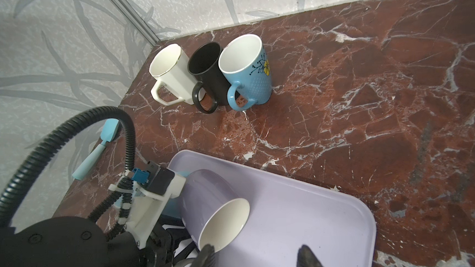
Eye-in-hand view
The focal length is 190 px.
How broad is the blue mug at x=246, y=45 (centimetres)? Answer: Maybe 7.7 centimetres.
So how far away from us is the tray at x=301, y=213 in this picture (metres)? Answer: Roughly 0.273 metres.
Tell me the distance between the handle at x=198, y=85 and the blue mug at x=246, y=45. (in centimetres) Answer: That's roughly 11.7 centimetres.
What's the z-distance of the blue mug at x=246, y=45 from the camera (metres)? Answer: The blue mug at x=246, y=45 sits about 0.341 metres away.
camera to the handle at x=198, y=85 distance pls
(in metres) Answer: It's about 0.370 metres away.
